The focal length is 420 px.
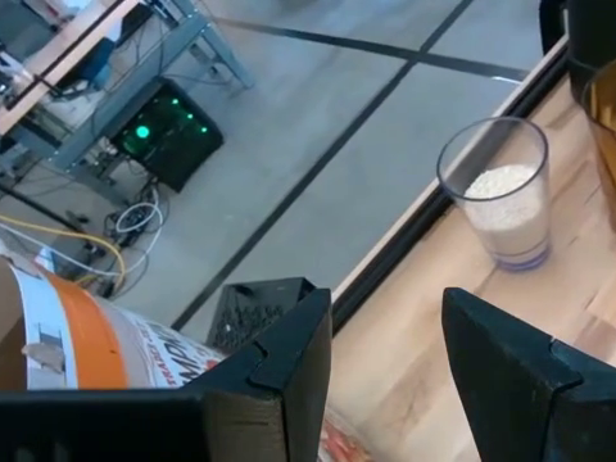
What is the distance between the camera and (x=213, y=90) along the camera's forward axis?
3.319 m

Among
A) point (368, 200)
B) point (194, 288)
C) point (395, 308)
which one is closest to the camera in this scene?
point (395, 308)

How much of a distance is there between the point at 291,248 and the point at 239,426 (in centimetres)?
184.9

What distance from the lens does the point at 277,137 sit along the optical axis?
2458 mm

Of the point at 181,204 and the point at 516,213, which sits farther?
the point at 181,204

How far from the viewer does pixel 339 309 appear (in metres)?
0.490

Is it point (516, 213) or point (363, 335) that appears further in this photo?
point (363, 335)

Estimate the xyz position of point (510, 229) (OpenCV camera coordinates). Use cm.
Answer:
(17.2, -0.2, 33.8)

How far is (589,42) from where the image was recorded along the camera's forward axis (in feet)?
1.322

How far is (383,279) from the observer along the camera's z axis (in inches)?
19.40

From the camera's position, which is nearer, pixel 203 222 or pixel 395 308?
pixel 395 308

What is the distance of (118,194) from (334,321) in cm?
285.1

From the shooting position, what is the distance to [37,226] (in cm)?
318.5

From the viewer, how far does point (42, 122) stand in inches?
115.37

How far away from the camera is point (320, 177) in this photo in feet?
6.716

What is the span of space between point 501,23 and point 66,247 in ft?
10.126

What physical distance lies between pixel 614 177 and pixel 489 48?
1880 millimetres

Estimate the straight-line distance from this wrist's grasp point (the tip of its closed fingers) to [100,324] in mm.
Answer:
151

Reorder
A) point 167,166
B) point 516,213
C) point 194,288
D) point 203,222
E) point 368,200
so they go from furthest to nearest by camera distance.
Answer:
1. point 167,166
2. point 203,222
3. point 194,288
4. point 368,200
5. point 516,213

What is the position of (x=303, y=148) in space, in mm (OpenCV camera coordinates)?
(-19, -446, 2262)

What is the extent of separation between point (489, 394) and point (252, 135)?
266.2cm

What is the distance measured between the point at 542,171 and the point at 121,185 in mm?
3188

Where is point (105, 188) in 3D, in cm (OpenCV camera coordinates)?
(-135.4, -28.9, 293.8)

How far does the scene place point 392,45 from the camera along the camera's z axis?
2.341 meters

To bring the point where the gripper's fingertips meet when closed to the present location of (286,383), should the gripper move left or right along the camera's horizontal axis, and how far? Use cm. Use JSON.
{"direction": "left", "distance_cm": 2.4}

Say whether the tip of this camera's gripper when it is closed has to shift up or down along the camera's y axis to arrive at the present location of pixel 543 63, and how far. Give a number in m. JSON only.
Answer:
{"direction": "up", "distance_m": 0.247}

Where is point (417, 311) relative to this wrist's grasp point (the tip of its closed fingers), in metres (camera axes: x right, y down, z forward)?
(0.100, 0.068, 0.340)
